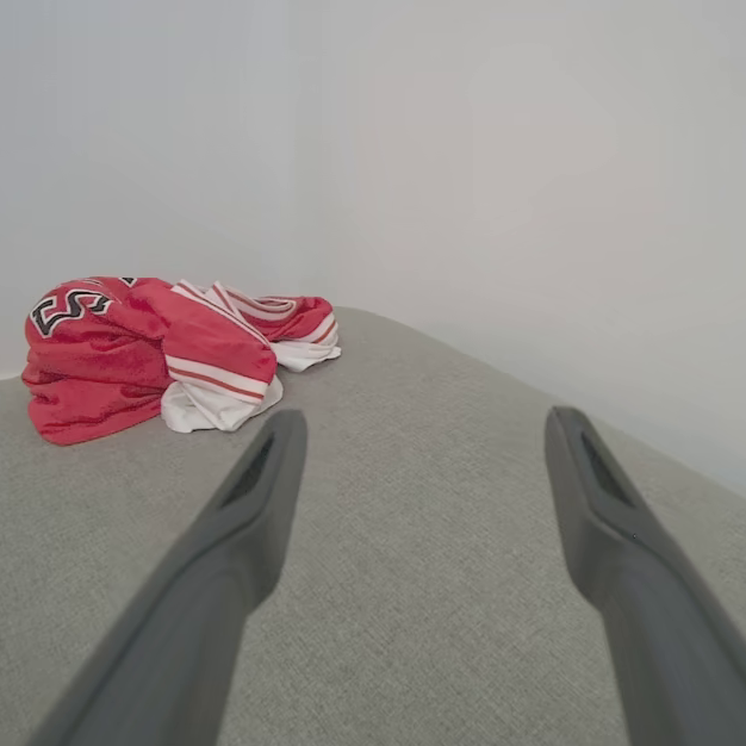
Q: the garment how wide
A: ~109 millimeters
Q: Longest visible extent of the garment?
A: ~238 millimeters
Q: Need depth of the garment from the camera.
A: ~434 millimeters
